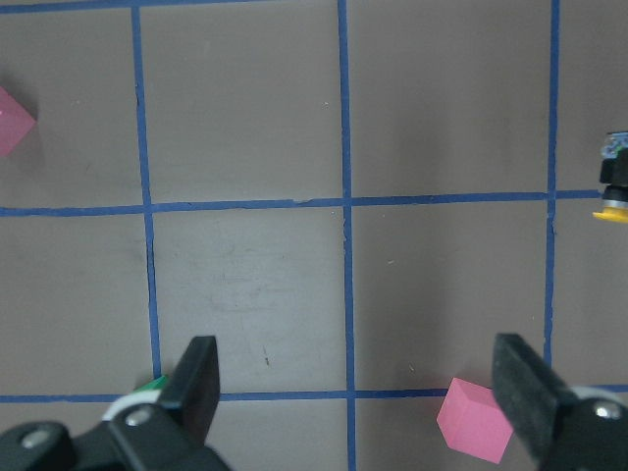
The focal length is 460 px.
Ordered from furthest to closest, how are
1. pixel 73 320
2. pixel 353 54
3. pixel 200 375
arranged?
1. pixel 73 320
2. pixel 353 54
3. pixel 200 375

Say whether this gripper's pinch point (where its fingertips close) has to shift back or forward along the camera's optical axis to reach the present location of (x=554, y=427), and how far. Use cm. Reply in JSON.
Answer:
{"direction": "back", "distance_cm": 5.3}

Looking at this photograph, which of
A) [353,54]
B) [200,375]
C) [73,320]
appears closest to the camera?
[200,375]

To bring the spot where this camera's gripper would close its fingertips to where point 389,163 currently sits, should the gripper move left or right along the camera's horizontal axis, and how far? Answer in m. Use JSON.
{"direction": "right", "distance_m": 0.067}

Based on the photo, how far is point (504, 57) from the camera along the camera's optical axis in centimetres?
52.1

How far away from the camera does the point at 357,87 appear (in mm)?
527

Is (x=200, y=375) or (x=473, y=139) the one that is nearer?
(x=200, y=375)

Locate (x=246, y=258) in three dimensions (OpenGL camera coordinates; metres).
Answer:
(-0.090, -0.029, -0.549)

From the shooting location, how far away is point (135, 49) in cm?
52.7

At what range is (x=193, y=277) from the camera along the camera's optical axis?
21.74 inches

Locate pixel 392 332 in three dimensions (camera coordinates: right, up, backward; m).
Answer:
(0.085, -0.119, -0.555)

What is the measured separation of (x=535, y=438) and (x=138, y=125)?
1.738 ft

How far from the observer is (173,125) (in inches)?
21.07

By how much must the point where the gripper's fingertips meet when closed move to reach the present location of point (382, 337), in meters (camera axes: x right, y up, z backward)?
(0.061, -0.086, -0.396)

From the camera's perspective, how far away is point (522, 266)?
0.544m

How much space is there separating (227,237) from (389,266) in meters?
0.196

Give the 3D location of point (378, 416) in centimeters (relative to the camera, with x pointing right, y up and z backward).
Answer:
(6.9, -22.5, -56.5)

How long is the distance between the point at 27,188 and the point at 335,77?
0.387m

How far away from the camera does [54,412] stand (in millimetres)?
571

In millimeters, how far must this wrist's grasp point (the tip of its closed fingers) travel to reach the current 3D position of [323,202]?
389

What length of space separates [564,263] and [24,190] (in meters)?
0.648

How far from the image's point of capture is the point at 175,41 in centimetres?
52.6

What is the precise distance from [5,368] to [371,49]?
588 millimetres

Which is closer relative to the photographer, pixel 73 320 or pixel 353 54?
pixel 353 54

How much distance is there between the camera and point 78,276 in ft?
1.819

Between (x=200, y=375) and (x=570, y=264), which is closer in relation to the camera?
(x=200, y=375)

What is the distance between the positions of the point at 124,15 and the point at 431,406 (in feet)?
1.928
